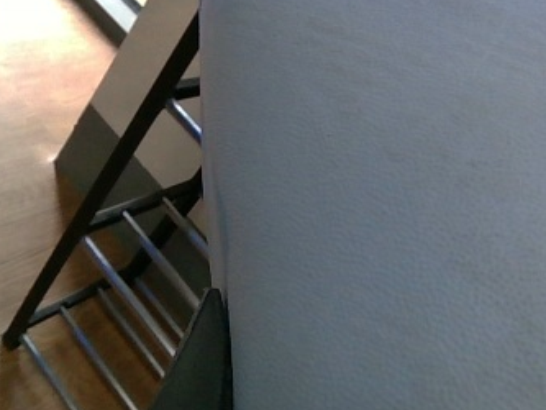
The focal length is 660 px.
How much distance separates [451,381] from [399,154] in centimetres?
2.5

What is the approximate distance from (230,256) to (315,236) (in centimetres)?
1.3

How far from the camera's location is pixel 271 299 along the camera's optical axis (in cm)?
7.5

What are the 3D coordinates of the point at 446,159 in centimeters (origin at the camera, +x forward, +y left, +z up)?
(7.5, -1.9, 0.5)

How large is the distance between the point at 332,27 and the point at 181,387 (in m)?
0.048

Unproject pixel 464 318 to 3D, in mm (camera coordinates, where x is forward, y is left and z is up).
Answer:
(68, -19, -11)

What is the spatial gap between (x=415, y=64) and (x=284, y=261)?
0.029m

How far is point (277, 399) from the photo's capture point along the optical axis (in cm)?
7.3

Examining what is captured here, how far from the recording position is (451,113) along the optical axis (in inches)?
3.05

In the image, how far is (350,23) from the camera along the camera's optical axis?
0.085 meters

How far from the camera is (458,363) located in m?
0.067

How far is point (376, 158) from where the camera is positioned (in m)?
0.076

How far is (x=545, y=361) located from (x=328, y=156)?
0.030 meters

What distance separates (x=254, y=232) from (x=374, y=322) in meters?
0.018

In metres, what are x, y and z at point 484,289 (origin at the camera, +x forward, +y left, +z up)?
(0.069, -0.021, -0.008)

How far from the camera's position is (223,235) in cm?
8.5

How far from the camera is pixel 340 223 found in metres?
0.074

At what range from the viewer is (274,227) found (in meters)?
0.077
